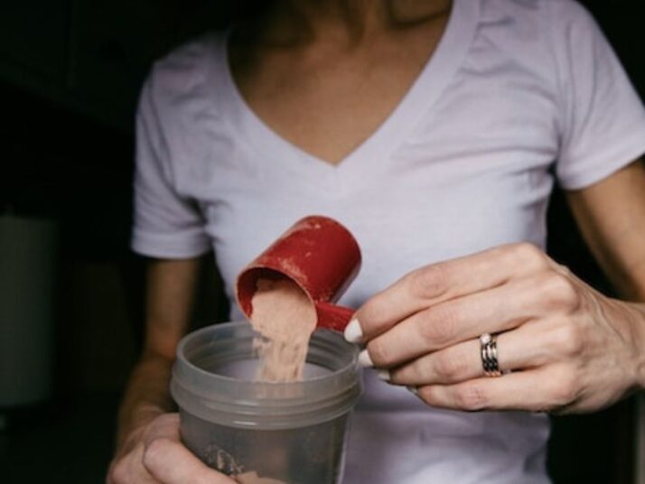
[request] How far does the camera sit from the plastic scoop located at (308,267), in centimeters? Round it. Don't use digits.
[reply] fifty-six centimetres
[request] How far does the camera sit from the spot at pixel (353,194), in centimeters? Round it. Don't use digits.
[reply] seventy-four centimetres
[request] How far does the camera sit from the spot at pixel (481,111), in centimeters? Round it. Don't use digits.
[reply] seventy-six centimetres
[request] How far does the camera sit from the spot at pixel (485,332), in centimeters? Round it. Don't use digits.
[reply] fifty-five centimetres
